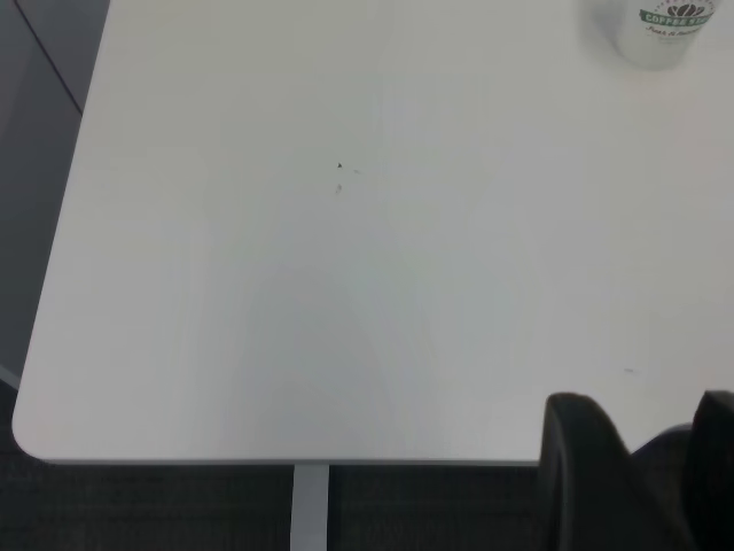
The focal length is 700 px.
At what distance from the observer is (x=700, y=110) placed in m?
0.577

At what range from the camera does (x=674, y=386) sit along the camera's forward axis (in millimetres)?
478

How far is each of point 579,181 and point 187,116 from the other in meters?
0.323

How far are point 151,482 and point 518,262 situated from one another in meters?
1.001

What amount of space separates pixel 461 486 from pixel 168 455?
2.942 feet

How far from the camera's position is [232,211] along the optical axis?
21.48 inches

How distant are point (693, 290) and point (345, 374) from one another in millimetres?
256

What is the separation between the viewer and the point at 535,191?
54.8 cm

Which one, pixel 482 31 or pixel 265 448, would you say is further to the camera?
pixel 482 31

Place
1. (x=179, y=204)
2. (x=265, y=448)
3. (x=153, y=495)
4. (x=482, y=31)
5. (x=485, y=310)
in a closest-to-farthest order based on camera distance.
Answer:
(x=265, y=448) → (x=485, y=310) → (x=179, y=204) → (x=482, y=31) → (x=153, y=495)

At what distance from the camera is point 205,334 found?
0.501 meters

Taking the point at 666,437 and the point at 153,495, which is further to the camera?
the point at 153,495

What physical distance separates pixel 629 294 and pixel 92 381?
383mm

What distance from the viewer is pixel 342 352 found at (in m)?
0.493

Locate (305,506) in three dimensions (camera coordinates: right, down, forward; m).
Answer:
(-0.120, 0.386, 1.221)

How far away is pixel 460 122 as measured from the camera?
0.578 metres

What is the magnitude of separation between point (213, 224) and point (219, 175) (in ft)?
0.149

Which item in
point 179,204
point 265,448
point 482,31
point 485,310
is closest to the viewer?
point 265,448

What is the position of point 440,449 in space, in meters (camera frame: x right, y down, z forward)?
(0.044, 0.109, 0.463)

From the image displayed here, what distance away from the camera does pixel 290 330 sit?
0.502m

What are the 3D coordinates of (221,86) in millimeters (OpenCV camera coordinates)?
(-130, -168, 600)

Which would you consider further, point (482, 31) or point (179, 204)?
point (482, 31)

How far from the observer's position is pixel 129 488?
1.289 meters
